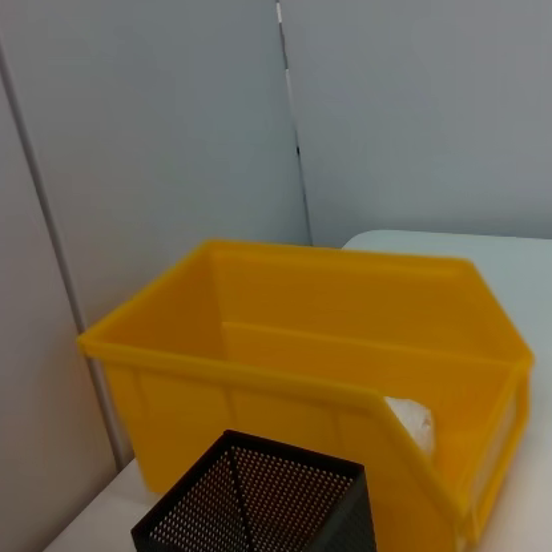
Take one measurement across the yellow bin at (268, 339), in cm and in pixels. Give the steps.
Real size ≈ 23.8 cm
Edge pixels: (109, 384), (526, 419)
Apparent size = √((526 - 109)² + (419 - 384)²) = 418 px
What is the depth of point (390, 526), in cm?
40.7
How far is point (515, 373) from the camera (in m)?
0.457
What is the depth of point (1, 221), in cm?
44.0
